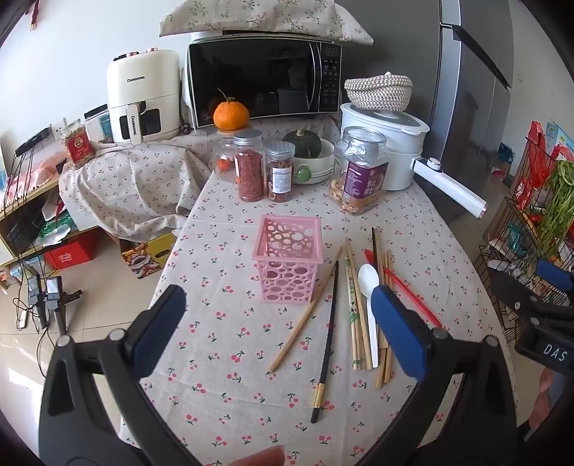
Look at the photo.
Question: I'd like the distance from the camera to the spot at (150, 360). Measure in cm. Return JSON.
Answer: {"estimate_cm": 6.1}

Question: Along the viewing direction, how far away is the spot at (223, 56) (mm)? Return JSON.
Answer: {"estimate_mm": 423}

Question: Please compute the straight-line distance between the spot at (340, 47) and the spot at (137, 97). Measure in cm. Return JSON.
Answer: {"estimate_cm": 61.0}

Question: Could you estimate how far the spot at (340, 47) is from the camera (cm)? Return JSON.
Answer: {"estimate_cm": 48.9}

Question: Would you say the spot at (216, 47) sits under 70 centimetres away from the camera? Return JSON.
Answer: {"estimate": true}

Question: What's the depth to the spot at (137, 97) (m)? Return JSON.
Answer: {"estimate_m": 0.438}

